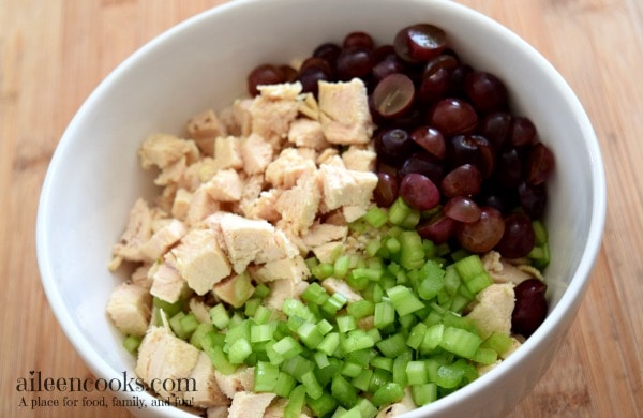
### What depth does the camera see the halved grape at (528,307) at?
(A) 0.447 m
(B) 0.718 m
(A)

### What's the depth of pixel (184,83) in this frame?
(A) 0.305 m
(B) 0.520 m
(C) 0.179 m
(B)

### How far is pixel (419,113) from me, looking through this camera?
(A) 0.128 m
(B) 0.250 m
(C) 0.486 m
(C)

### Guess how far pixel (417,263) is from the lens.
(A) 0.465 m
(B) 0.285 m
(A)

